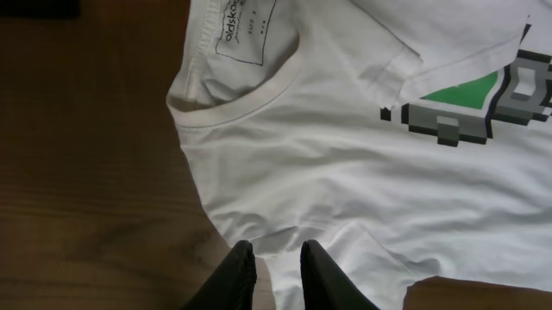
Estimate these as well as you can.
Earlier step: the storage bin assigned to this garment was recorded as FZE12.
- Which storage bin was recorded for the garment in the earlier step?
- Bin FZE12
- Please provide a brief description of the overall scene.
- A white shirt with a green and grey printed design lies loosely spread on a dark brown surface, with some of its fabric folded over. Two black gripper fingers are visible at the bottom edge of the view.
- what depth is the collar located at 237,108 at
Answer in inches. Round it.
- 9 inches
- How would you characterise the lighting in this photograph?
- The lighting is rather dim, leaving the left side of the scene in deep shade.
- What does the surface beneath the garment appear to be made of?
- Dark wood
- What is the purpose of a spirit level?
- A spirit level is used to check whether a surface is horizontal or vertical.
